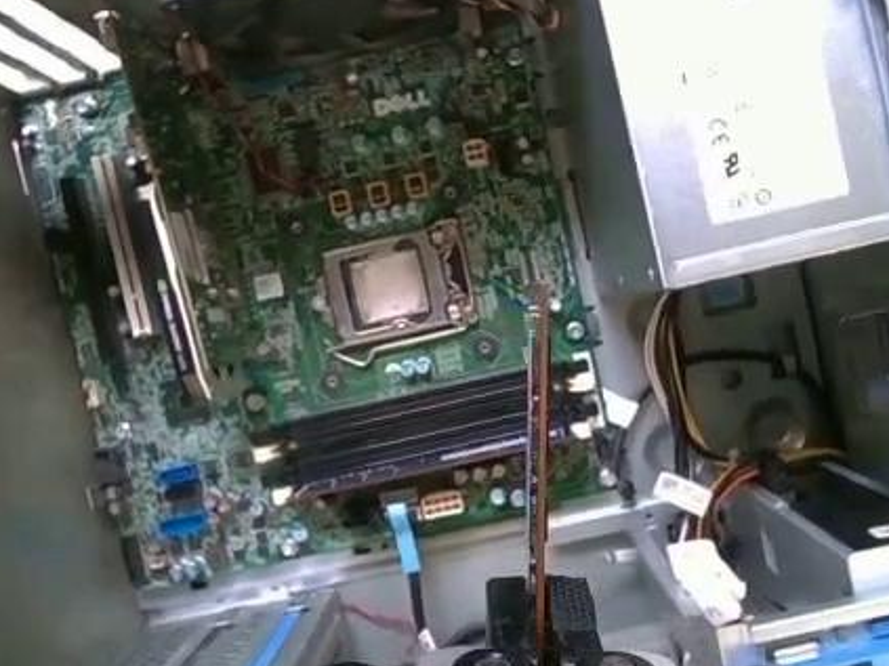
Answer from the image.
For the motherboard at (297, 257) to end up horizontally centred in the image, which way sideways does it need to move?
right
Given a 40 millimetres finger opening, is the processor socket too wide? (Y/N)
Y
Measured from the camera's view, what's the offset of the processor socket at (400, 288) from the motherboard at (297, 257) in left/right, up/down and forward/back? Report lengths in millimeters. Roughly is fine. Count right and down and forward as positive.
[+50, +16, -6]
